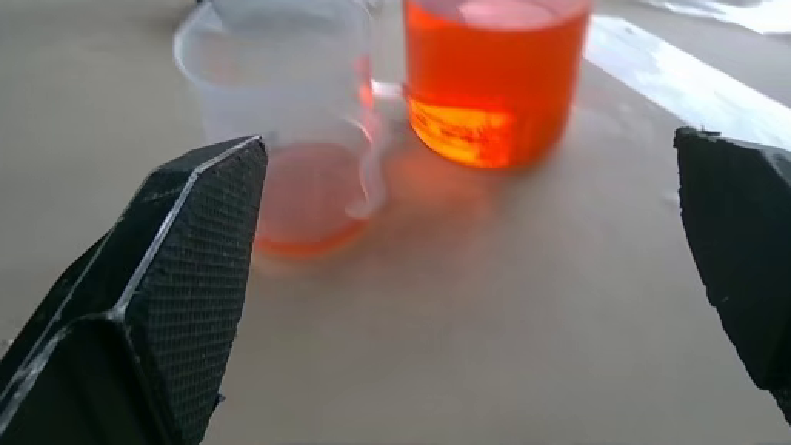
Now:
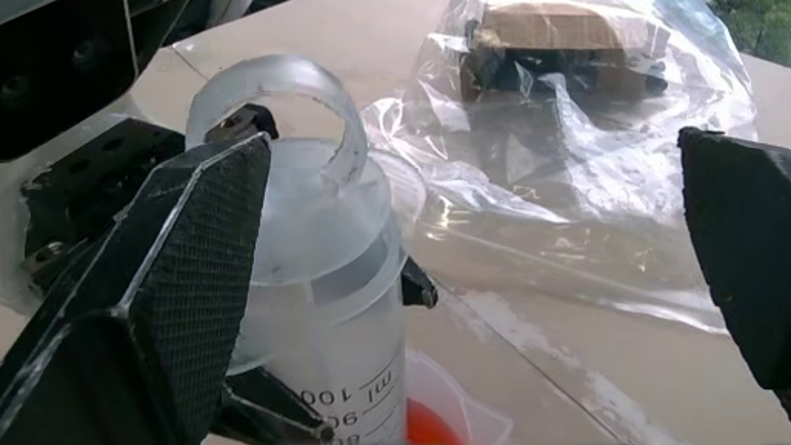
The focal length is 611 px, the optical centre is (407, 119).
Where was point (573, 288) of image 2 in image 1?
out of view
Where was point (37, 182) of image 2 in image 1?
out of view
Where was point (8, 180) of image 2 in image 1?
out of view
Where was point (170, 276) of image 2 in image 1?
on the gripper
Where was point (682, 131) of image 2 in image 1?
on the gripper
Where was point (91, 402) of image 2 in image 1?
on the gripper
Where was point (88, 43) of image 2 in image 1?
out of view
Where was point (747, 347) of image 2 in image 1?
on the gripper
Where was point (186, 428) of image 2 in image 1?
on the gripper
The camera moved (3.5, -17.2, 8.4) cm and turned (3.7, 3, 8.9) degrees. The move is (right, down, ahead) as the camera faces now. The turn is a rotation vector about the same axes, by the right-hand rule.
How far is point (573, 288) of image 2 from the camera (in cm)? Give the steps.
Same point in image 1: out of view, so can't triangulate
Estimated depth ~ 33.6 cm
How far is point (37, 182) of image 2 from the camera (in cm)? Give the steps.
Same point in image 1: out of view, so can't triangulate
Estimated depth ~ 15.8 cm
